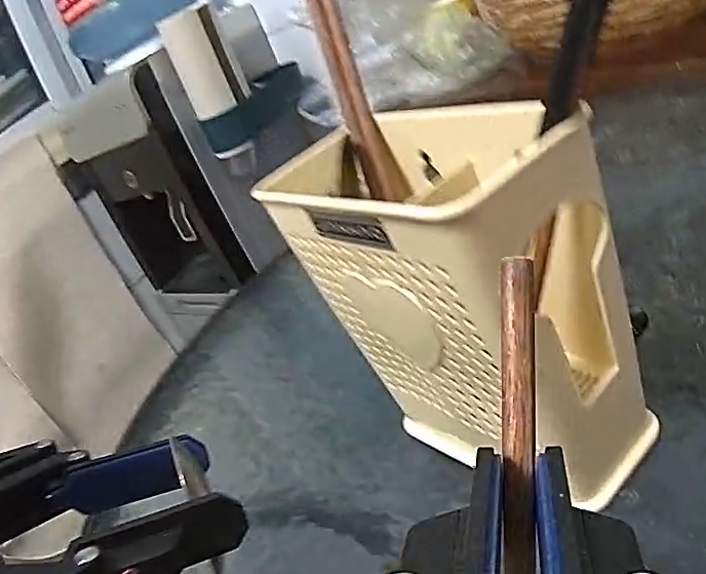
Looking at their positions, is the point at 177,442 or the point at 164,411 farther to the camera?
the point at 164,411

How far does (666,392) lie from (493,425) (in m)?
0.096

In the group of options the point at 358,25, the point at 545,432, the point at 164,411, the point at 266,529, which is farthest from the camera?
the point at 358,25

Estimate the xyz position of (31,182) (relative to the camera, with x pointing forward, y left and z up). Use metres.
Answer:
(1.093, 0.630, 0.196)

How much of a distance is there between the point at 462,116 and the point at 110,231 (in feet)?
3.609

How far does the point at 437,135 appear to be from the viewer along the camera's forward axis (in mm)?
266

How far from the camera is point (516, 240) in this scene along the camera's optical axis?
0.183 metres

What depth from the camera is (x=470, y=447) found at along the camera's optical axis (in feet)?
0.975

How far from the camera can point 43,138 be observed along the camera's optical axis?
1.108m

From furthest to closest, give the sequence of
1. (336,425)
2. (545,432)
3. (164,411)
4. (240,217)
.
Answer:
(240,217) → (164,411) → (336,425) → (545,432)

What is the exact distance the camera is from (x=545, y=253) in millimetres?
193

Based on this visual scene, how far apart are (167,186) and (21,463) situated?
838mm

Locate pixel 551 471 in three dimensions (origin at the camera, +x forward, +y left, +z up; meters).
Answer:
(0.104, -0.034, -0.033)

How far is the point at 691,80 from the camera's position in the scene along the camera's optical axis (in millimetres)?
572

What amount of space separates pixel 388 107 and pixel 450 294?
82.2 cm

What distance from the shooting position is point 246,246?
3.472 feet

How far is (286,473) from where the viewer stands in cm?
36.9

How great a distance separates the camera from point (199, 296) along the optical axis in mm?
1156

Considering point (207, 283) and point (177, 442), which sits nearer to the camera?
point (177, 442)

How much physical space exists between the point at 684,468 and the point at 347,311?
166 millimetres

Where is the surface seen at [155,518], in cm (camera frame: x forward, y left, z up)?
(16.5, 5.9, -6.3)

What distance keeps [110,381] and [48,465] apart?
107.7 centimetres

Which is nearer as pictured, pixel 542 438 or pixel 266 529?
pixel 542 438
